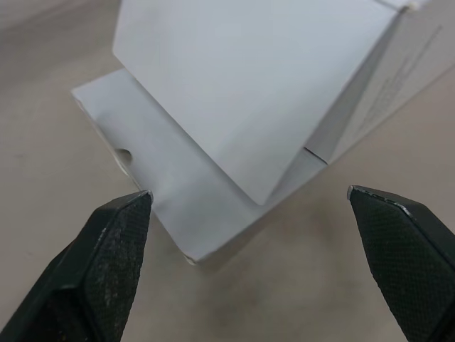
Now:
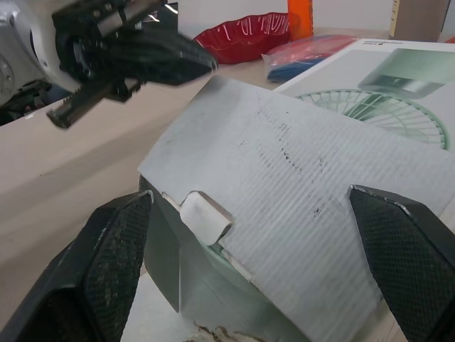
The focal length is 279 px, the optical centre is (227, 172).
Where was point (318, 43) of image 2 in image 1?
out of view
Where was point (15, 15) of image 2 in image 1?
out of view
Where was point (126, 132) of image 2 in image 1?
out of view
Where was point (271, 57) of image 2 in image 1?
out of view
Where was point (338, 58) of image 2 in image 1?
out of view
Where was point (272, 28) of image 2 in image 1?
out of view
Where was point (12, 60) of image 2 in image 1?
out of view
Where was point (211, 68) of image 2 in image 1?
out of view
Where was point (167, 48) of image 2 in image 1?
out of view
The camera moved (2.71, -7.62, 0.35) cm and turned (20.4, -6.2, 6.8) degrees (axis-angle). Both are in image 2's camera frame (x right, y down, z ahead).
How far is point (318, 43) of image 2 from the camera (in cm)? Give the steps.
In image 1: out of view, so can't triangulate
Estimated depth ≈ 46.1 cm
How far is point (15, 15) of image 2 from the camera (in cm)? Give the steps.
In image 1: out of view, so can't triangulate
Estimated depth ≈ 19.0 cm
